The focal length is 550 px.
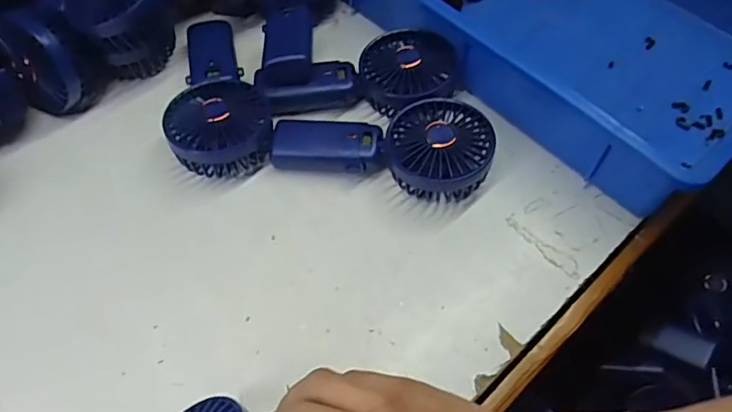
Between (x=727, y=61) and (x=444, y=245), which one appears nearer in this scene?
(x=444, y=245)

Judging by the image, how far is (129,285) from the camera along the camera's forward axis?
0.423 meters

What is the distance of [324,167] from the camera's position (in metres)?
0.475

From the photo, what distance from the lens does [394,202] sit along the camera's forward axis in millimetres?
460

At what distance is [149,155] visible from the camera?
1.578 feet

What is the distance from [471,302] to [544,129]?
16.8 centimetres

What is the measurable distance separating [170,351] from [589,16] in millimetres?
523

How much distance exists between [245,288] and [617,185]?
306 millimetres

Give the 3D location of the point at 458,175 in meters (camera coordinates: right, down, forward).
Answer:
(0.072, -0.024, 0.435)

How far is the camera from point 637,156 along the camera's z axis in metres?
0.406

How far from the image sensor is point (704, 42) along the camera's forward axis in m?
0.566

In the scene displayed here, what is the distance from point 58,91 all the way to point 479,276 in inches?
15.18

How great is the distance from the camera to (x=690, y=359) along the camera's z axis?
65.1cm

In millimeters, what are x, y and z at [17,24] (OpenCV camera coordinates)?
(-288, -150, 458)

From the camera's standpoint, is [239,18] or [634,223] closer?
[634,223]

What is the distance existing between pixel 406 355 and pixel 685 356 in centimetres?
44.1

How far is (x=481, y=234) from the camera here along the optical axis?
1.483 ft

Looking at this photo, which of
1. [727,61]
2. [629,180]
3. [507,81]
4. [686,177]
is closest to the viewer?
[686,177]

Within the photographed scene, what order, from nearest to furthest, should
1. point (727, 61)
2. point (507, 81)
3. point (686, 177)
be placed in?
point (686, 177) < point (507, 81) < point (727, 61)

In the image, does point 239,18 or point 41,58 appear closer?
point 41,58

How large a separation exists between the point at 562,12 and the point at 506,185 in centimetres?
24.7

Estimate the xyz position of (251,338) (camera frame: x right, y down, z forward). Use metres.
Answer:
(-0.083, 0.096, 0.401)

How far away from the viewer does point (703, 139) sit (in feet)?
1.650
